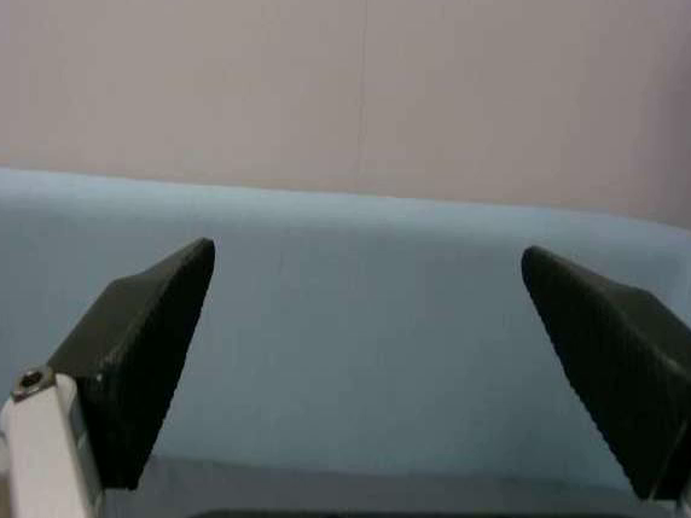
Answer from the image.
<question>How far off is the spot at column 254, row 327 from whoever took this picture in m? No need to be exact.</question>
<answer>Around 0.35 meters.</answer>
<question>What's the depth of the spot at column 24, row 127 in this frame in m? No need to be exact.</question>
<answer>Around 0.42 meters.</answer>
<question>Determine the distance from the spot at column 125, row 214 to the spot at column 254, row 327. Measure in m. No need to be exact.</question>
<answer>Around 0.14 meters.</answer>
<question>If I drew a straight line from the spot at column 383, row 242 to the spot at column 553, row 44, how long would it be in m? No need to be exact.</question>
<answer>Around 0.26 meters.</answer>
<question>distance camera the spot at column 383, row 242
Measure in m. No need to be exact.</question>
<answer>Around 0.35 meters.</answer>
